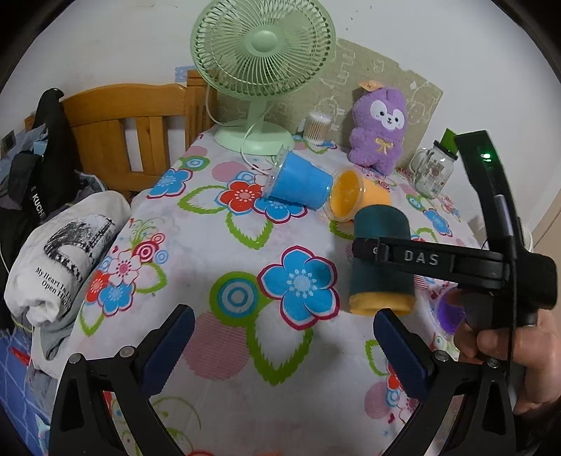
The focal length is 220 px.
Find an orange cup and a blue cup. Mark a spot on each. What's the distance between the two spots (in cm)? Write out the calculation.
Orange cup: at (353, 192), depth ≈ 27.8 cm
Blue cup: at (295, 181), depth ≈ 25.8 cm
Difference in the image plane ≈ 8.2 cm
Depth difference = 27.8 - 25.8 = 2.0 cm
Distance = √(difference in the image plane² + depth difference²) = √(8.2² + 2.0²) = 8.4 cm
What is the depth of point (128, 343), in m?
0.136
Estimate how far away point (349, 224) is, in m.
0.298
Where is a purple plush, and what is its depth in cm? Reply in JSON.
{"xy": [378, 114], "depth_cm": 38.0}
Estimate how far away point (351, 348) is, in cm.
18.0
